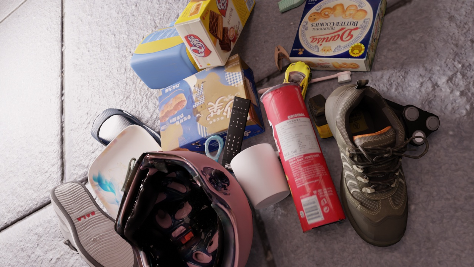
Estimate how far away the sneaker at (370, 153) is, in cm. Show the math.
Edges: (365, 80), (395, 243)
Real size parallel to the image plane ~ 22.0 cm
Size in pixels = sqrt((395 - 365)**2 + (243 - 80)**2) = 166 px
Focal length ~ 340 px
Distance from the camera = focal length * real size / size in pixels = 340 * 22.0 / 166 = 45.1 cm
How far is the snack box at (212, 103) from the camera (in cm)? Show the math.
Edges: (159, 122), (257, 91)
Real size parallel to the image plane ~ 21.1 cm
Size in pixels = sqrt((257 - 159)**2 + (122 - 91)**2) = 103 px
Distance from the camera = focal length * real size / size in pixels = 340 * 21.1 / 103 = 69.7 cm
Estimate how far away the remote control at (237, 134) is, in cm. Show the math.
Edges: (242, 98), (227, 170)
Real size parallel to the image plane ~ 13.3 cm
Size in pixels = sqrt((242 - 227)**2 + (170 - 98)**2) = 74 px
Distance from the camera = focal length * real size / size in pixels = 340 * 13.3 / 74 = 61.1 cm
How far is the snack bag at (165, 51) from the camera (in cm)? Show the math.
Edges: (136, 74), (185, 46)
Real size parallel to the image plane ~ 13.4 cm
Size in pixels = sqrt((185 - 136)**2 + (74 - 46)**2) = 56 px
Distance from the camera = focal length * real size / size in pixels = 340 * 13.4 / 56 = 81.4 cm
